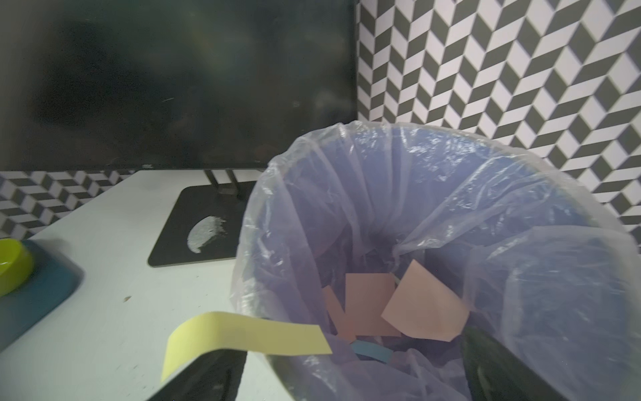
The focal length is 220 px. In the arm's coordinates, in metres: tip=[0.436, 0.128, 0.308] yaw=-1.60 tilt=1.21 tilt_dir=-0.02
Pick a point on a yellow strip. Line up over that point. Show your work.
Yellow strip: pixel (242, 333)
Going straight down, the gripper lands: below the picture
Error right in the picture ≈ -0.041 m
Error up in the picture ≈ 0.000 m
Picture right, in the arm's axes = (cos(yaw), sin(yaw)) = (cos(-1.60), sin(-1.60)) = (-0.029, -1.000)
Picture up, in the arm's axes = (-sin(yaw), cos(yaw)) = (1.000, -0.029)
Move = error right × picture right + error up × picture up = -0.041 × (-0.029, -1.000) + 0.000 × (1.000, -0.029) = (0.001, 0.041) m
New position = tip + move = (0.436, 0.128) + (0.001, 0.041) = (0.437, 0.169) m
Length of the move = √(0.001² + 0.041²) = 0.041 m
Lined up before the move (within 0.02 m)? 0.041 ≥ 0.02, so no
